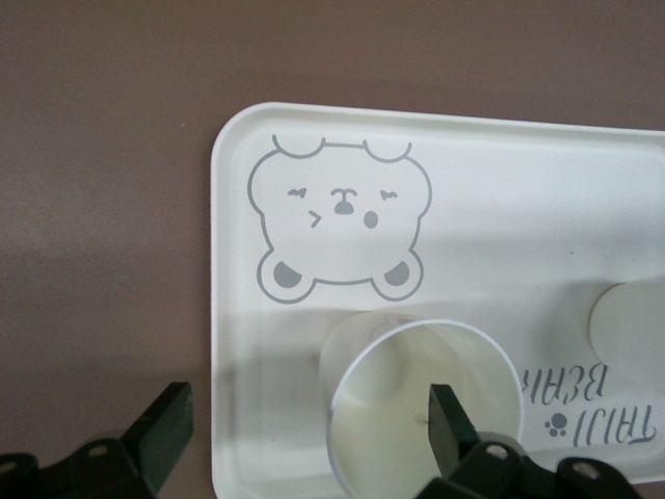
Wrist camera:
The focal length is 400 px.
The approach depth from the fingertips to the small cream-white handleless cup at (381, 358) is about 6 centimetres.
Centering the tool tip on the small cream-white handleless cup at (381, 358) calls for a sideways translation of 4 centimetres to the right.
